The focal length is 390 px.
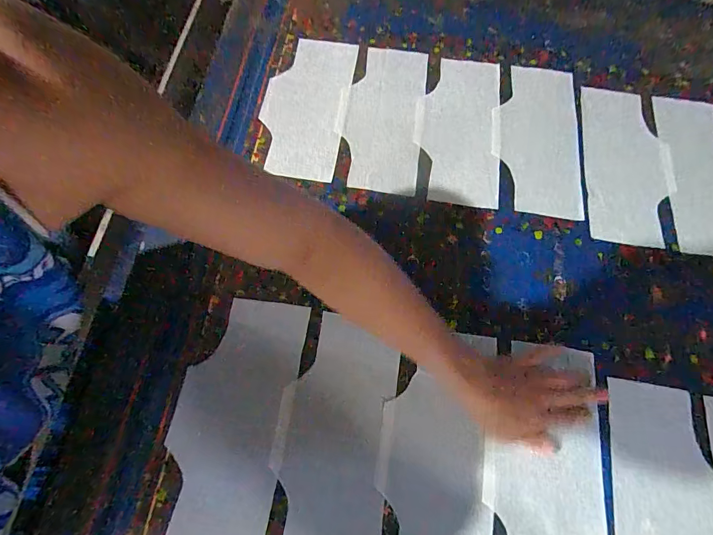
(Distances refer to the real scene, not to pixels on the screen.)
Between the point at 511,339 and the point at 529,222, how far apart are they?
0.608 feet

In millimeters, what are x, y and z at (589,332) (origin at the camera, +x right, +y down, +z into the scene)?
(303, 84, 511)

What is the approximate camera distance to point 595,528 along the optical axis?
1.424 ft

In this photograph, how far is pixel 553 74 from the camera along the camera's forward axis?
0.682 meters

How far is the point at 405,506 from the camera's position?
1.437ft

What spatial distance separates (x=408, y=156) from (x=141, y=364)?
1.518 ft

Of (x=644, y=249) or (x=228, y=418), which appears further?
(x=644, y=249)

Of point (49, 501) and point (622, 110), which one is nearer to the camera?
point (49, 501)

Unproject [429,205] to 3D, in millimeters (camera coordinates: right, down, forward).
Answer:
(107, -91, 578)

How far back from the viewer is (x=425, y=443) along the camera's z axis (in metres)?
0.459

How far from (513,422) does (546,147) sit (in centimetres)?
42.4

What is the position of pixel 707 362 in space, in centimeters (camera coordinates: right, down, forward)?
(45.0, 12.1, 50.3)

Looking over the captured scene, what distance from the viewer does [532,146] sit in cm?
62.4

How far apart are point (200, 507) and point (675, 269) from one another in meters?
0.682

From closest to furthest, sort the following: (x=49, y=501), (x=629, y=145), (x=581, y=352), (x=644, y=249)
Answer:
(x=49, y=501)
(x=581, y=352)
(x=644, y=249)
(x=629, y=145)

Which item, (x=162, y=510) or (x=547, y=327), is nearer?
(x=162, y=510)

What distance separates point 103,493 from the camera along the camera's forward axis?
42.2 centimetres

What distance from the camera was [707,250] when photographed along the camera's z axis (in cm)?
55.7

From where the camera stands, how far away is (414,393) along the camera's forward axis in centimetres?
47.2

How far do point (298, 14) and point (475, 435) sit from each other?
757 mm

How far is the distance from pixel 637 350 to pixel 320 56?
653 millimetres

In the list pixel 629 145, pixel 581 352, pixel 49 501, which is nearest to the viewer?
pixel 49 501

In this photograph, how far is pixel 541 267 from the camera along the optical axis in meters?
0.550
